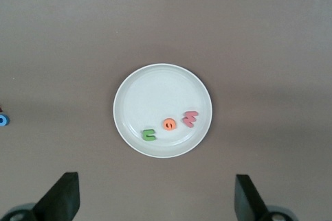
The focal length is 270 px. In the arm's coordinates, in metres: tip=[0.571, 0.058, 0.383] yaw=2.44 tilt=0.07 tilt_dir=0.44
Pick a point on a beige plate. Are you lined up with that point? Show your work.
Beige plate: pixel (154, 89)
Spot straight below the gripper: (175, 79)
Error right in the picture ≈ -0.042 m
Error up in the picture ≈ -0.022 m
Picture right, in the arm's axes = (cos(yaw), sin(yaw)) = (cos(2.44), sin(2.44)) = (-0.764, 0.645)
Picture up, in the arm's axes = (-sin(yaw), cos(yaw)) = (-0.645, -0.764)
Move = error right × picture right + error up × picture up = -0.042 × (-0.764, 0.645) + (-0.022) × (-0.645, -0.764) = (0.046, -0.010) m
Goal = tip + move = (0.571, 0.058) + (0.046, -0.010) = (0.617, 0.048) m
Length of the move = √(0.046² + (-0.010)²) = 0.047 m
Lined up (within 0.02 m)? 0.047 ≥ 0.02, so no
